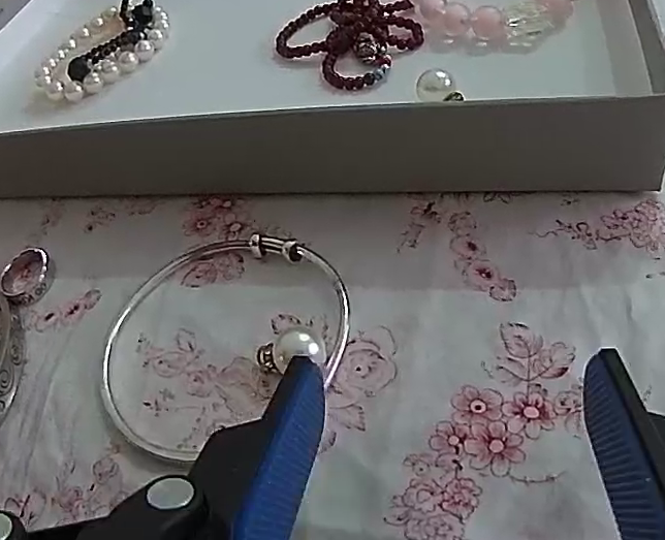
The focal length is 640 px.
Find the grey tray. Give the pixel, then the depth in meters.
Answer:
(273, 167), 0.188 meters

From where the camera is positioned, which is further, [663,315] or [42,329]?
[42,329]

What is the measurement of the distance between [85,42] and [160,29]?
0.052 m

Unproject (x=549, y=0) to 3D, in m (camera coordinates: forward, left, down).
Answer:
(0.222, -0.083, -0.105)

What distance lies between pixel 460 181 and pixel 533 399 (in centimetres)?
6.7

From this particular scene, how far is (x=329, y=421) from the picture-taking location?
148mm

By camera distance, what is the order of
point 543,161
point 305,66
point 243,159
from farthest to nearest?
1. point 305,66
2. point 243,159
3. point 543,161

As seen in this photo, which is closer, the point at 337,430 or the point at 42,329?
the point at 337,430

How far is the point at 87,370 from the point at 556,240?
5.41 inches

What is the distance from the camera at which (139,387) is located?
0.548ft

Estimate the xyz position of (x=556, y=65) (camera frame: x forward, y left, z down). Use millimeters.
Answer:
(210, -79, -73)

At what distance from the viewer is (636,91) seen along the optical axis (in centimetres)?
18.0

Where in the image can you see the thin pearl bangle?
(226,348)

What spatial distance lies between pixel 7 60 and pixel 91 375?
24.1 centimetres

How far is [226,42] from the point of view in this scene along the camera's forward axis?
270 millimetres

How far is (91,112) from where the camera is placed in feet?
0.858

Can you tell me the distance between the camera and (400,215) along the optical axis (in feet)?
0.601

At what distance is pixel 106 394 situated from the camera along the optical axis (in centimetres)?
16.5

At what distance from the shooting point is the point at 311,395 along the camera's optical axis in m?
0.119
